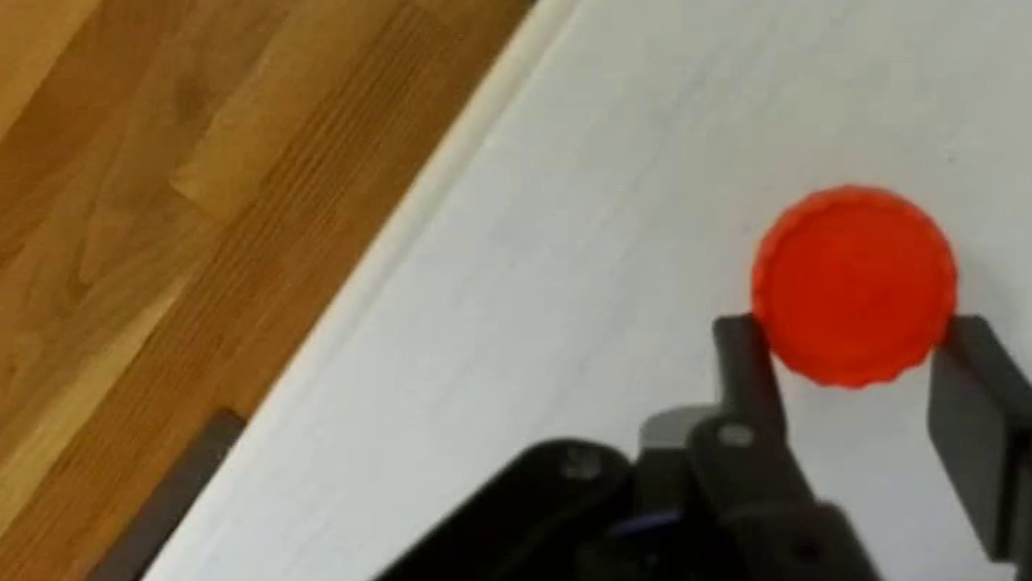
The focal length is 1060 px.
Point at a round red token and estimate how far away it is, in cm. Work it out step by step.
Location: (855, 260)
Opposite edges: (752, 286), (956, 286)
Size in the image = 956 − 752 = 204 px
Real size ≈ 3.1 cm
Depth = focal length × real size ÷ size in the image = 1060 × 3.1 ÷ 204 = 16.1 cm
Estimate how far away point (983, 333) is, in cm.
15.8
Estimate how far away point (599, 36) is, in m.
0.186
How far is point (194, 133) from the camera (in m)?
0.787
